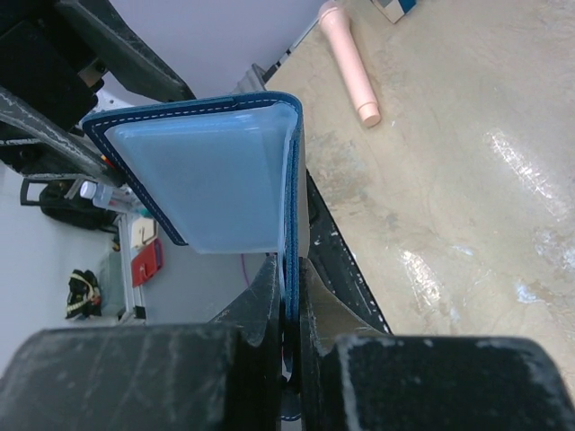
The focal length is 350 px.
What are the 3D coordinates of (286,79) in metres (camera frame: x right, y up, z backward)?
(-0.015, 0.260, -0.647)

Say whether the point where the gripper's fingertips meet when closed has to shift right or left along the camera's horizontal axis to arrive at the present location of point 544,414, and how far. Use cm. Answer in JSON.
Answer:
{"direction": "right", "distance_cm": 2.2}

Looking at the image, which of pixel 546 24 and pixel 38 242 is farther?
pixel 38 242

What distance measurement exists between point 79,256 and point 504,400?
3040 millimetres

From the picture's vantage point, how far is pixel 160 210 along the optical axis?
0.593ft

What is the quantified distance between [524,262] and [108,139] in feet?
1.192

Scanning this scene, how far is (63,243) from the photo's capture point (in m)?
2.552

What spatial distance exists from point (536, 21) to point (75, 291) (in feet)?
8.894

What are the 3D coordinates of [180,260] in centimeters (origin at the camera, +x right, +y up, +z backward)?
(-24.0, -8.4, -73.9)

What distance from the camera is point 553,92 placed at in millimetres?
352

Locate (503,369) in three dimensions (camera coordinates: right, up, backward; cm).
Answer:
(1.8, -1.3, -3.1)

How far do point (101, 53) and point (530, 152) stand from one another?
38.2 centimetres

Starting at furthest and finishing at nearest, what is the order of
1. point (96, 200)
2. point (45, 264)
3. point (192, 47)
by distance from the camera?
point (45, 264) > point (96, 200) > point (192, 47)

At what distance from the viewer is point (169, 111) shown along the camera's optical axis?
0.136 meters

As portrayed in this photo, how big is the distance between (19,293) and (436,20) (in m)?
2.680

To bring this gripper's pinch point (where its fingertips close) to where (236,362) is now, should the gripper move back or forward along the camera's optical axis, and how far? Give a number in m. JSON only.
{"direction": "back", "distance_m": 0.109}

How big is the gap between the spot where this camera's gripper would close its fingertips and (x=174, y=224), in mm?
76

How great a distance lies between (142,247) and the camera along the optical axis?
83.0cm

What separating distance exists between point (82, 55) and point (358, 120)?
1.264 feet

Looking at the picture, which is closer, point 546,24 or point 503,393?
point 503,393

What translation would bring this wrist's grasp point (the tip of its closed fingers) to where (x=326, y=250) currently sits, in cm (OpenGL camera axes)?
(4.6, -2.3, -34.7)

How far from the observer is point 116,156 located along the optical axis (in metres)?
0.150

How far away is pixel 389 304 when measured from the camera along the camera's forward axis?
420mm

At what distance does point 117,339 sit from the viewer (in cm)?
3.3

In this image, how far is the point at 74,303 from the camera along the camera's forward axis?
231.0 centimetres

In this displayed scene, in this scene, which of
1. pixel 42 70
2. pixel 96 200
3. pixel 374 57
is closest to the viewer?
pixel 42 70

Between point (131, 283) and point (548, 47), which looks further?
point (131, 283)
